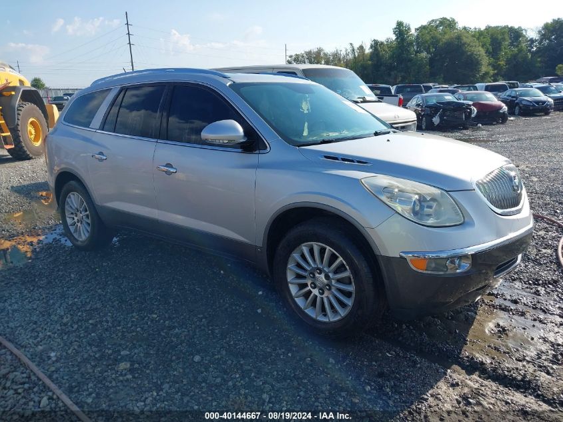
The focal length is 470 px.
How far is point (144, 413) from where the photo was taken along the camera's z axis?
2.68 metres

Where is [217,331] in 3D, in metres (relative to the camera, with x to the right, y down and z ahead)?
(-0.49, 0.90, 3.53)

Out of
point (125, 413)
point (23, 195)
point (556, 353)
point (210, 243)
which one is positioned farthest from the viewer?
point (23, 195)

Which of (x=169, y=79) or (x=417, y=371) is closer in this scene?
(x=417, y=371)

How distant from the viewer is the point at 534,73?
67.7 m

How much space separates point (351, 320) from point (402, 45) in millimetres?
54915

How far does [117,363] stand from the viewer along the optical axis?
10.3 feet

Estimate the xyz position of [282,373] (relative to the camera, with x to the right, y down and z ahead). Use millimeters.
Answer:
(6, 1048, 3020)

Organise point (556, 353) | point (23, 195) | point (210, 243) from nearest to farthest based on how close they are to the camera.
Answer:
point (556, 353) < point (210, 243) < point (23, 195)

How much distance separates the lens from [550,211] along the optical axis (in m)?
6.33

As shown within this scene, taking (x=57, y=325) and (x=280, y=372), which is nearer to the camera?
(x=280, y=372)

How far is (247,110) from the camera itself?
3.79 metres

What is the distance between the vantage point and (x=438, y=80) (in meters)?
55.0

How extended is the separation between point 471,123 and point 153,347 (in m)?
19.1

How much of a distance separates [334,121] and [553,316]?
239cm

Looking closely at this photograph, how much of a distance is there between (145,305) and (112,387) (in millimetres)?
1118

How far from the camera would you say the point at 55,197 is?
5.57 meters

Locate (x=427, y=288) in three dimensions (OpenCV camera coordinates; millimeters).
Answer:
(903, 480, 2907)

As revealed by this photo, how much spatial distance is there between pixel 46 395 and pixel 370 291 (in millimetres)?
2103

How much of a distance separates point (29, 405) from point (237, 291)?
6.09 ft

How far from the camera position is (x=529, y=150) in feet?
40.7

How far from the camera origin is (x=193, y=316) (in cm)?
376

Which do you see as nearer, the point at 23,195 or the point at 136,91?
the point at 136,91
